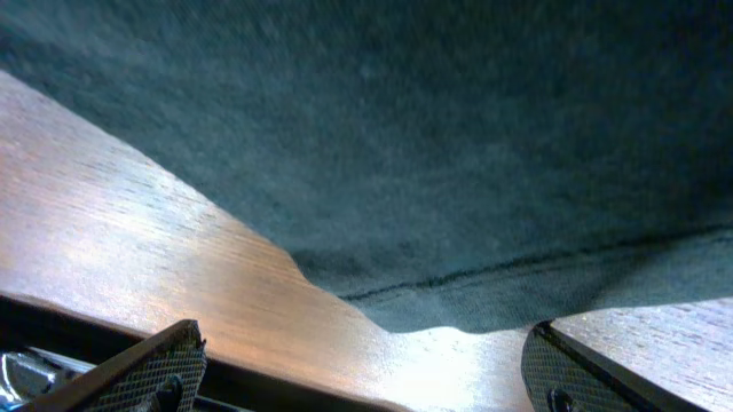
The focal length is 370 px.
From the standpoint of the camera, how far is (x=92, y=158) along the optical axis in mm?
95

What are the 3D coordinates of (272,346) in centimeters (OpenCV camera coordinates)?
(-3.4, 5.2, 13.6)

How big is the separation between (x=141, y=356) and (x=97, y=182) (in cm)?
5.4

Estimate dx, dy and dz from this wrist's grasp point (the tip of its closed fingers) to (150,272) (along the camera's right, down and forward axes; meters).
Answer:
(-0.070, -0.012, 0.026)

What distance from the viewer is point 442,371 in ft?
0.410

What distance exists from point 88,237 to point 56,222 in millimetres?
10

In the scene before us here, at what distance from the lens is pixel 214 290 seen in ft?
0.394

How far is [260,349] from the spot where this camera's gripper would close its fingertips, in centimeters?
6.2

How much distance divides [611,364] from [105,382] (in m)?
0.090

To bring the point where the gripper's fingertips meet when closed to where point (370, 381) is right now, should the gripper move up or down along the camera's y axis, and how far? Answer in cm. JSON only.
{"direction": "down", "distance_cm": 3.2}

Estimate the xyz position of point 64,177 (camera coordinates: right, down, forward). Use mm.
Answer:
(-81, -7, 100)

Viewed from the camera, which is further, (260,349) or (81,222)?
(260,349)

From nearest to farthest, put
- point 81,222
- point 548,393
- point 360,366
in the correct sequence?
point 548,393 < point 81,222 < point 360,366

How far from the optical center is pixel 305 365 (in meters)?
0.141

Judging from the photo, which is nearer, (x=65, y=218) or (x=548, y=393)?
(x=548, y=393)

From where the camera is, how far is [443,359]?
0.396ft

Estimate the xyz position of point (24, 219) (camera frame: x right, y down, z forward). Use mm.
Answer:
(-108, 5, 117)

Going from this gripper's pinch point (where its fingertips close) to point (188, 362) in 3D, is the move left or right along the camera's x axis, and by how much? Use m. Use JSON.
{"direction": "left", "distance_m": 0.041}

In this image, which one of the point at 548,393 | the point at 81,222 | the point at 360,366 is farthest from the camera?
the point at 360,366

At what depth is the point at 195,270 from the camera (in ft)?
0.383

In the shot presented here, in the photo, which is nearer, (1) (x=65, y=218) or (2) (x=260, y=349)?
(1) (x=65, y=218)

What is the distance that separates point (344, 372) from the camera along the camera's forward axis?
13.8cm

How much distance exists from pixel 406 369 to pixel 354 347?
2.0 cm

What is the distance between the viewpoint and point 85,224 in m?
0.112

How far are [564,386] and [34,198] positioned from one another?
14.7cm

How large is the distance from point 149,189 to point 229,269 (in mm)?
32

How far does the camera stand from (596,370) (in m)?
0.068
